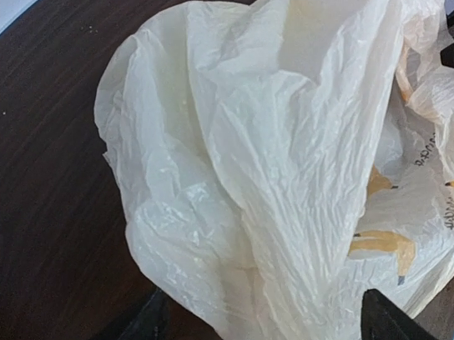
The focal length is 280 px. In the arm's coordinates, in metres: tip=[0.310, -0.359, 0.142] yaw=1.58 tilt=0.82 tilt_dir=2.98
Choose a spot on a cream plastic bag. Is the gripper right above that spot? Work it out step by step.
Cream plastic bag: pixel (290, 182)
Where the gripper would land: (255, 299)
Error right in the image: about 0.008 m
Error up in the image: about 0.047 m
Image right, in the arm's axes = (cos(yaw), sin(yaw)) = (cos(1.58), sin(1.58)) = (-0.009, 1.000)
Image up, in the arm's axes = (-sin(yaw), cos(yaw)) = (-1.000, -0.009)
Move = error right * image right + error up * image up = 0.008 * (-0.009, 1.000) + 0.047 * (-1.000, -0.009) = (-0.047, 0.008) m
Target = tip + move = (0.310, -0.359) + (-0.047, 0.008) = (0.263, -0.351) m
Length of the move = sqrt((-0.047)^2 + 0.008^2) = 0.048 m
Lined up (within 0.02 m)? 0.048 >= 0.02, so no
